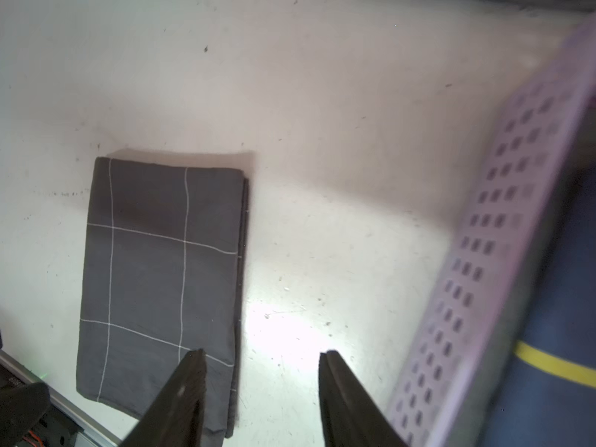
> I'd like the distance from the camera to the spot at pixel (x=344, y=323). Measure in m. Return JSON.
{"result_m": 0.221}
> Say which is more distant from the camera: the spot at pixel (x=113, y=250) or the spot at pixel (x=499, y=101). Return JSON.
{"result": "spot at pixel (x=113, y=250)"}
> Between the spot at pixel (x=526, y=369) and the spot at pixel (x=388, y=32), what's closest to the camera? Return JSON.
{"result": "spot at pixel (x=526, y=369)"}
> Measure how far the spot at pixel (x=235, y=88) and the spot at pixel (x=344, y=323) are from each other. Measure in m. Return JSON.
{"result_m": 0.222}
